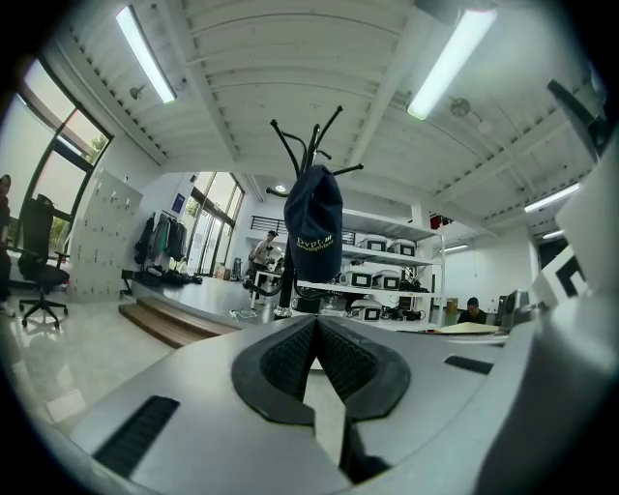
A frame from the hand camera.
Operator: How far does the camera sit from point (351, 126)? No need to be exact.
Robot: Roughly 5 feet.
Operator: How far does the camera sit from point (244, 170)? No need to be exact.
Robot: Roughly 7 feet.
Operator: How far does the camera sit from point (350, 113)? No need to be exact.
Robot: Roughly 4 feet.
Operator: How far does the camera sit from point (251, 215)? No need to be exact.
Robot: Roughly 20 feet.
